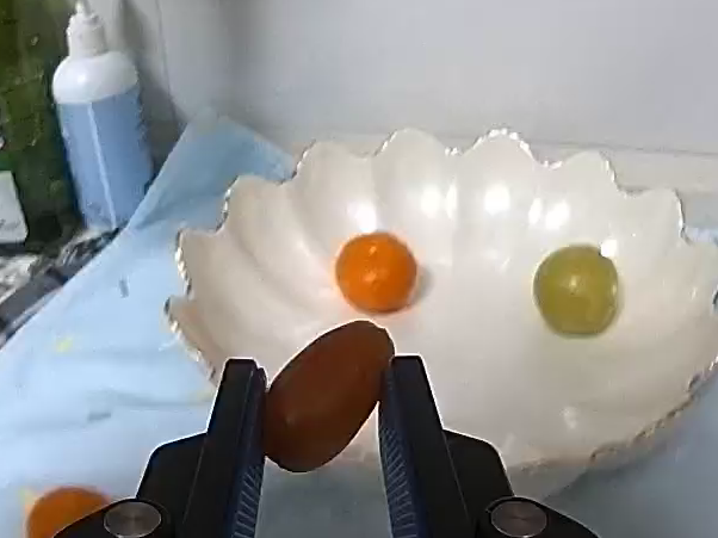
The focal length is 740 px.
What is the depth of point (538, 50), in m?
0.456
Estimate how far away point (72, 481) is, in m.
0.317
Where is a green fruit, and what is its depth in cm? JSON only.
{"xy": [575, 292], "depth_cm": 36.9}
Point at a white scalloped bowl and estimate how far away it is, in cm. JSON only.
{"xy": [657, 384], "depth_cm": 30.7}
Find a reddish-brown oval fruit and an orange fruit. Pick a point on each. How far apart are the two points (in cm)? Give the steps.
Reddish-brown oval fruit: at (326, 394), depth ≈ 11.6 cm
Orange fruit: at (378, 273), depth ≈ 40.5 cm
Difference in the image plane ≈ 3.5 cm
Depth difference = 40.5 − 11.6 = 28.9 cm
Distance = √(difference in the image plane² + depth difference²) = √(3.5² + 28.9²) = 29.1 cm
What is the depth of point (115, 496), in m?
0.308
